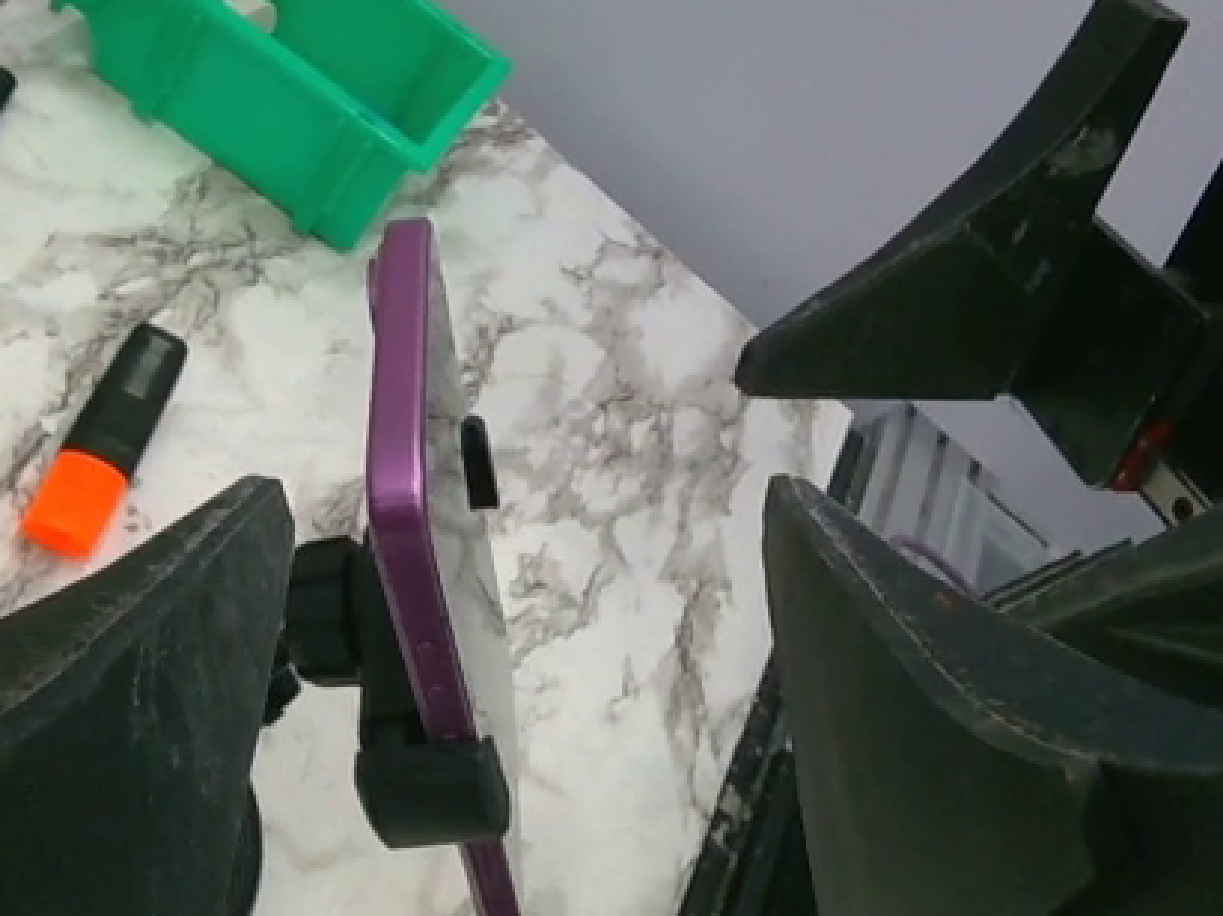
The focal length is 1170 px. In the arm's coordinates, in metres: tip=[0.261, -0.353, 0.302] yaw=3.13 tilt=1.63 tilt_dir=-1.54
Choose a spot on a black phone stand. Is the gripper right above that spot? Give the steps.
Black phone stand: at (427, 789)
Spot straight below the gripper: (433, 597)
Offset right in the picture ≈ 0.022 m
Offset up in the picture ≈ -0.007 m
Picture right, in the arm's axes = (cos(yaw), sin(yaw)) = (cos(3.13), sin(3.13)) = (-1.000, 0.012)
Picture up, in the arm's axes = (-sin(yaw), cos(yaw)) = (-0.012, -1.000)
Move = offset right * picture right + offset up * picture up = 0.022 * (-1.000, 0.012) + (-0.007) * (-0.012, -1.000) = (-0.022, 0.007) m
New position = tip + move = (0.261, -0.353) + (-0.022, 0.007) = (0.239, -0.346) m
Distance to move = sqrt((-0.022)^2 + 0.007^2) = 0.023 m
Lined up (within 0.02 m)? 0.023 >= 0.02, so no
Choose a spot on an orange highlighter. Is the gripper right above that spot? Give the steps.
Orange highlighter: at (75, 504)
Spot straight below the gripper: (433, 597)
Offset right in the picture ≈ -0.032 m
Offset up in the picture ≈ 0.154 m
Picture right, in the arm's axes = (cos(yaw), sin(yaw)) = (cos(3.13), sin(3.13)) = (-1.000, 0.012)
Picture up, in the arm's axes = (-sin(yaw), cos(yaw)) = (-0.012, -1.000)
Move = offset right * picture right + offset up * picture up = -0.032 * (-1.000, 0.012) + 0.154 * (-0.012, -1.000) = (0.030, -0.154) m
New position = tip + move = (0.261, -0.353) + (0.030, -0.154) = (0.291, -0.507) m
Distance to move = sqrt(0.030^2 + (-0.154)^2) = 0.157 m
Lined up (within 0.02 m)? 0.157 >= 0.02, so no
